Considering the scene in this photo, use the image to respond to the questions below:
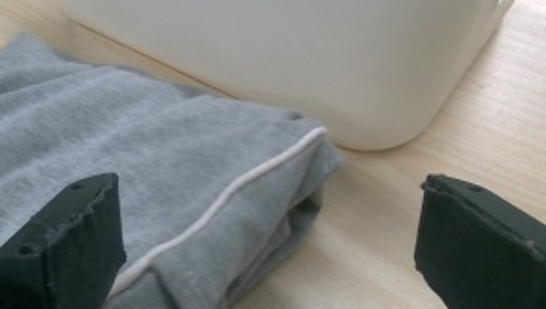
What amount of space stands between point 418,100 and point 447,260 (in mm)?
93

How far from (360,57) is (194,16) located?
79 mm

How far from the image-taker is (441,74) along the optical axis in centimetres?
16.2

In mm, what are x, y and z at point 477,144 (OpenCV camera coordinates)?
(94, -5, 199)

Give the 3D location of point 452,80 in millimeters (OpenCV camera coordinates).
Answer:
(77, -32, 187)

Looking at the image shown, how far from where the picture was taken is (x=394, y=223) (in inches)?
6.79

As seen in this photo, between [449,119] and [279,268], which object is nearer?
[279,268]

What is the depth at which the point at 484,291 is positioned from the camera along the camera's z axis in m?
0.079

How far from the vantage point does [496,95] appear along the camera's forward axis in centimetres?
22.0

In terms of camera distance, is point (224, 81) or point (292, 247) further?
point (224, 81)

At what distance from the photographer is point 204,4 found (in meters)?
0.172

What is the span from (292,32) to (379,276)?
97 mm

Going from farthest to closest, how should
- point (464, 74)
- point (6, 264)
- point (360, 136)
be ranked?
point (464, 74) → point (360, 136) → point (6, 264)

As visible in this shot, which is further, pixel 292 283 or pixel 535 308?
pixel 292 283

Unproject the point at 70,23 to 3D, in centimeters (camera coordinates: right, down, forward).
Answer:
(-14.2, -9.2, 27.6)

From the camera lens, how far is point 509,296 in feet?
0.239

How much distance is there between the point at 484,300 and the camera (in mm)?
79

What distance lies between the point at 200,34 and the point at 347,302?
132mm

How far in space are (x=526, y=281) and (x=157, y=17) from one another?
18.8 centimetres

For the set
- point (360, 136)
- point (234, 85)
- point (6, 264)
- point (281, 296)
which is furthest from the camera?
point (234, 85)

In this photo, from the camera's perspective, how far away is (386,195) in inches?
7.13

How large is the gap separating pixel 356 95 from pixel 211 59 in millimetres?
77

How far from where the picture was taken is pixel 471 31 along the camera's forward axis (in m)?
0.155
